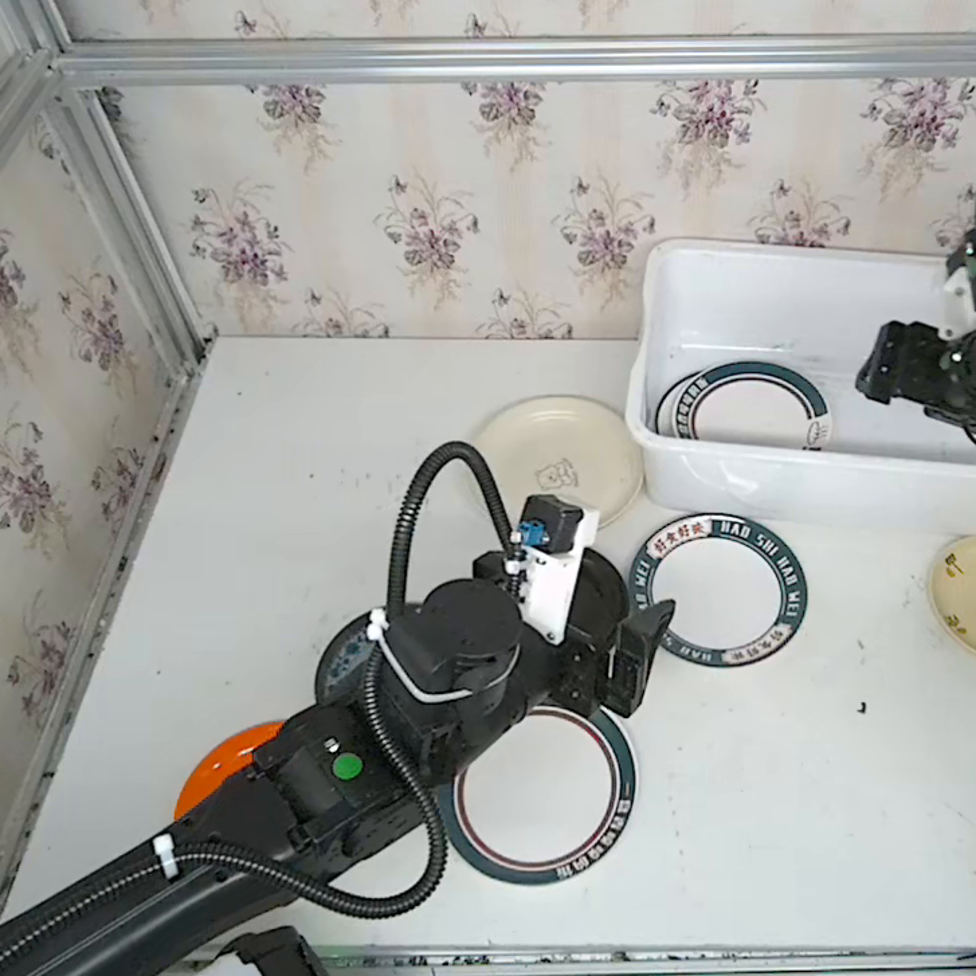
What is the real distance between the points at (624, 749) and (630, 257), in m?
0.597
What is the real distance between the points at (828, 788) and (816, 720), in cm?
6.3
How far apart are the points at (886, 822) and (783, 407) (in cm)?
47.6
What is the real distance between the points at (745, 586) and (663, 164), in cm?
48.9
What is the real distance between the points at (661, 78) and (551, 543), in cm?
64.9
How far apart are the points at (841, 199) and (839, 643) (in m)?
0.528
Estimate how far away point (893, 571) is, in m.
1.016
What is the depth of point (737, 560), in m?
1.030
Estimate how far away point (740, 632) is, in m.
0.969
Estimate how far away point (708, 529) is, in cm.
104.1
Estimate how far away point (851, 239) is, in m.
1.203
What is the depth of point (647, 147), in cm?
111.1
